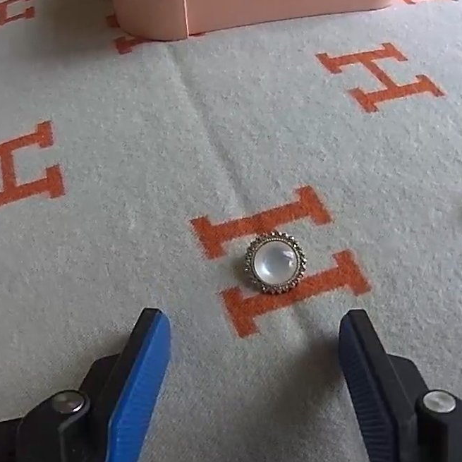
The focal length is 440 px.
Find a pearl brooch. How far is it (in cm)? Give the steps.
Pixel: (275, 264)
Endpoints: (261, 235), (288, 290)
Size in the image = √((288 - 261)² + (290 - 235)²) = 61 px
Actual size ≈ 2.1 cm
Distance = focal length · actual size / size in the image = 440 · 2.1 / 61 = 15.1 cm
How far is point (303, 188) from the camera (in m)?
0.159
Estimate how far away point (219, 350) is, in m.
0.125
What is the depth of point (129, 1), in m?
0.194
